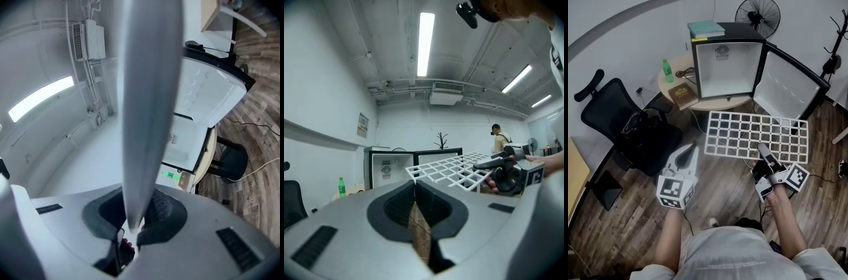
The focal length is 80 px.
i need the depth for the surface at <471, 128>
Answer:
roughly 2.72 m
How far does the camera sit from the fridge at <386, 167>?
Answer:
roughly 0.76 m
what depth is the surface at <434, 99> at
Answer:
roughly 2.40 m
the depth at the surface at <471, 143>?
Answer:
roughly 2.62 m
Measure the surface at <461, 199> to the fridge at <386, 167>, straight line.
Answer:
roughly 0.85 m
